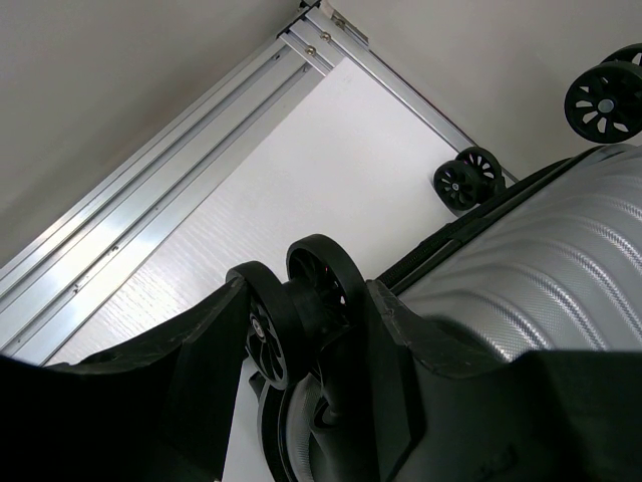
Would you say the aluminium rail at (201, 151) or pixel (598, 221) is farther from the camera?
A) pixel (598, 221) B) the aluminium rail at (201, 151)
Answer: B) the aluminium rail at (201, 151)
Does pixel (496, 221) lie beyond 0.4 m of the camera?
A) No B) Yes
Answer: A) No
